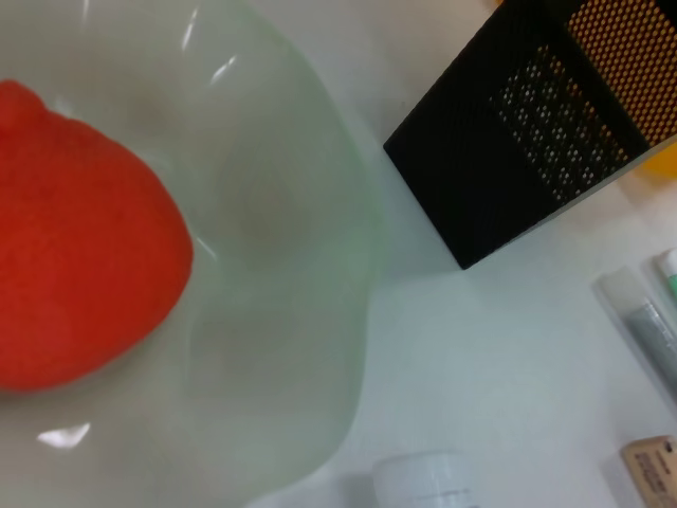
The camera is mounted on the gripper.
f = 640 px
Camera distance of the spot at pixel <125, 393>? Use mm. 220 mm
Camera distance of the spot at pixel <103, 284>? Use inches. 6.7 in
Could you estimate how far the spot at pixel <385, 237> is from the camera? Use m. 0.284 m
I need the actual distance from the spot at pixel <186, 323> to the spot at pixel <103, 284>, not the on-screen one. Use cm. 6.7 cm
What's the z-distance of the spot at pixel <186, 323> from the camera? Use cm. 23.5 cm
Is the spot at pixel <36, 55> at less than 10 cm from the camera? No
